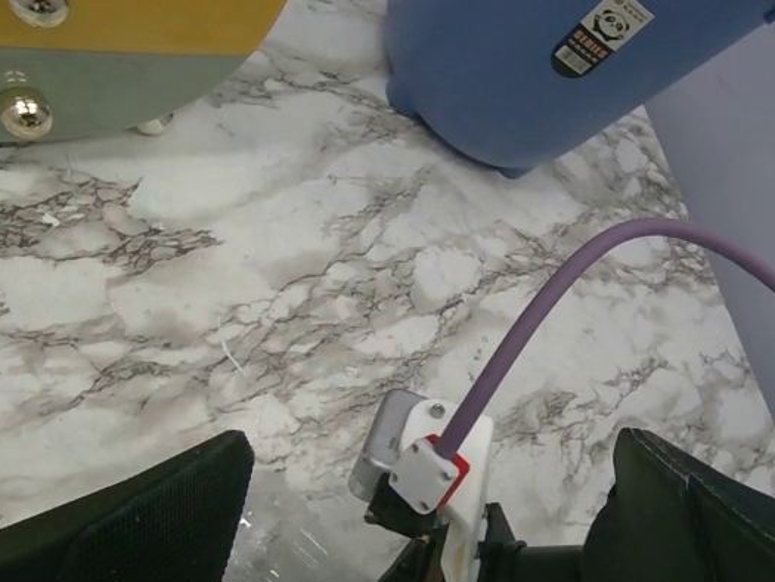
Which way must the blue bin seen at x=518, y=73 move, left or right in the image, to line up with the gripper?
Left.
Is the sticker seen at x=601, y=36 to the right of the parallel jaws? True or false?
True.
